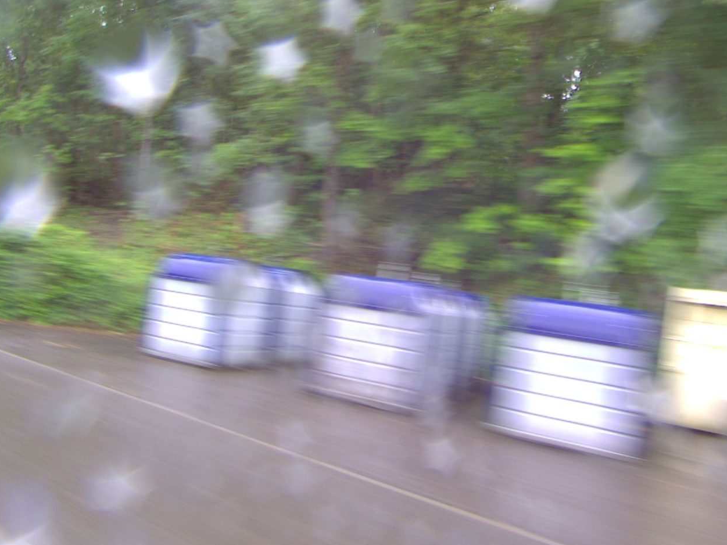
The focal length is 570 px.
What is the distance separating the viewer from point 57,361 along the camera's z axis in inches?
320

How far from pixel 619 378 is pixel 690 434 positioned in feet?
11.4

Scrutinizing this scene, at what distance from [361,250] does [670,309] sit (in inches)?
331

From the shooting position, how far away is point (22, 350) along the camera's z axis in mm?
8615

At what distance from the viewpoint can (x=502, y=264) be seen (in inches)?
584

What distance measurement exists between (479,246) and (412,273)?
238 centimetres

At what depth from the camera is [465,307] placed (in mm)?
9113

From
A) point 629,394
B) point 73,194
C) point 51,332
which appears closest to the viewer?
point 629,394

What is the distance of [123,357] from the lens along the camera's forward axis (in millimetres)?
9052

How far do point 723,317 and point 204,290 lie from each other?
807 cm

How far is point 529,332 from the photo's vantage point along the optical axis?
21.6ft

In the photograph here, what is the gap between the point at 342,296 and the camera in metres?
7.90

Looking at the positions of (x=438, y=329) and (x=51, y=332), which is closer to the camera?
(x=438, y=329)

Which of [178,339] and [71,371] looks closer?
[71,371]

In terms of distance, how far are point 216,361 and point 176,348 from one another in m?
0.83

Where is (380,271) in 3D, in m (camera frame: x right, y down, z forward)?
(0.51, -0.02, 16.81)

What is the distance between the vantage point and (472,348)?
30.4ft

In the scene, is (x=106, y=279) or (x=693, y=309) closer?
(x=693, y=309)

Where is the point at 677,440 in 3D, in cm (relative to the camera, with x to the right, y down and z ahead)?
(453, 233, 781)

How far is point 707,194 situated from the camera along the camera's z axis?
10051 millimetres

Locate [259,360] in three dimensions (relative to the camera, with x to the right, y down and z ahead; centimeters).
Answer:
(-167, 138, 947)

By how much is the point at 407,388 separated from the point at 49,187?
17111 mm

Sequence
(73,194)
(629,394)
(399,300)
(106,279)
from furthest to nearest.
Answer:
1. (73,194)
2. (106,279)
3. (399,300)
4. (629,394)
